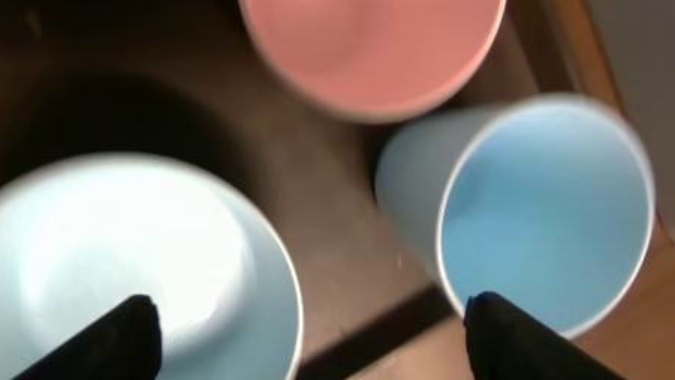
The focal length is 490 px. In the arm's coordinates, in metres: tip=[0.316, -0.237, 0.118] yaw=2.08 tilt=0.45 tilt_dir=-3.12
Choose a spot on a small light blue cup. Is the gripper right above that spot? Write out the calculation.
Small light blue cup: at (517, 184)
Spot straight below the gripper: (258, 229)
Offset right in the picture: about 0.104 m
Offset up in the picture: about 0.013 m
Picture right, in the arm's axes = (cos(yaw), sin(yaw)) = (cos(2.08), sin(2.08)) = (-0.487, 0.873)
Picture up, in the arm's axes = (-sin(yaw), cos(yaw)) = (-0.873, -0.487)
Move = offset right * picture right + offset up * picture up = 0.104 * (-0.487, 0.873) + 0.013 * (-0.873, -0.487) = (-0.062, 0.084) m
Goal = tip + move = (0.316, -0.237) + (-0.062, 0.084) = (0.254, -0.153) m
Distance to move = sqrt((-0.062)^2 + 0.084^2) = 0.104 m
Lined up (within 0.02 m)? 0.104 >= 0.02, so no
